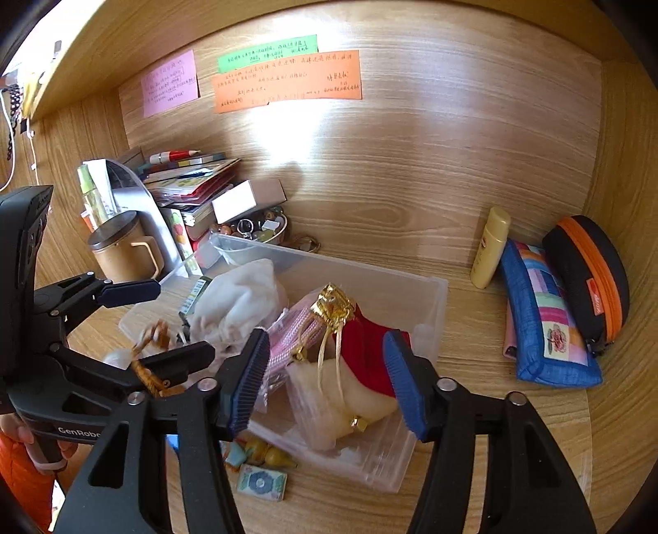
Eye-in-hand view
How much depth separates the spot at [267, 65] from the spot at [432, 245]?
A) 0.03 m
B) 0.05 m
C) 0.10 m
D) 0.02 m
Answer:
C
From where the camera stands, is the spot at [266, 152] or the spot at [420, 88] closer?
A) the spot at [266, 152]
B) the spot at [420, 88]
Answer:
B
Estimate how far from the lens the spot at [404, 299] is.
A) 0.11 m
B) 0.22 m
C) 0.86 m
D) 0.44 m
Answer:
B
I'd like to know which is nearer the camera: the spot at [381, 314] or the spot at [347, 445].
A) the spot at [347, 445]
B) the spot at [381, 314]
Answer:
A
The spot at [381, 314] to the spot at [347, 445], how far?
A) 0.13 m
B) 0.28 m
Answer:
A
